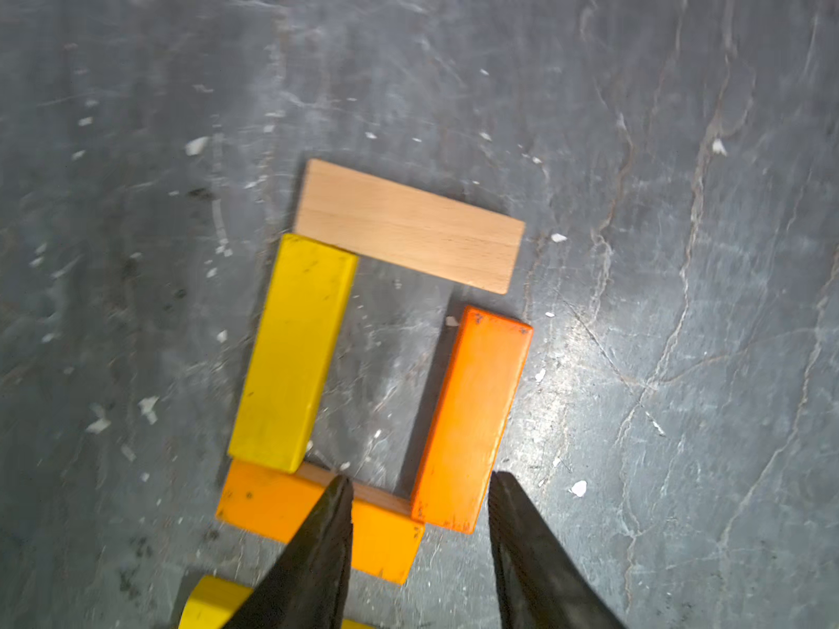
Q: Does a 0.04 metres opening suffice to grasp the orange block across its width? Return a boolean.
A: True
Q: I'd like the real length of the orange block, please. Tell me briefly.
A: Looks like 0.089 metres.
